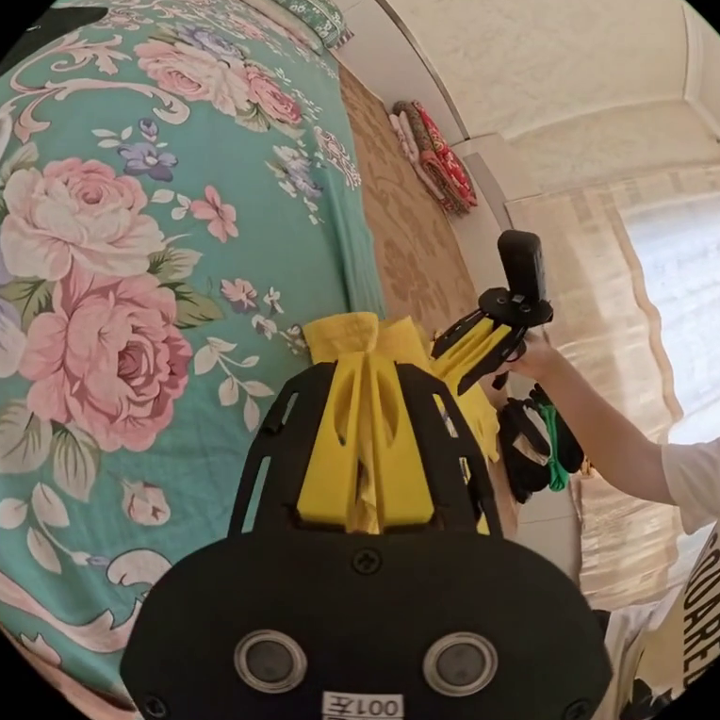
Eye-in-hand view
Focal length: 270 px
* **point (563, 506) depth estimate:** 118.0 centimetres
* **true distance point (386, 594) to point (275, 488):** 4.0 centimetres
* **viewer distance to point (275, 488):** 6.7 centimetres
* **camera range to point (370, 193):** 48.5 centimetres
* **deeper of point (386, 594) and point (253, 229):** point (253, 229)
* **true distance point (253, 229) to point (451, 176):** 138.9 centimetres
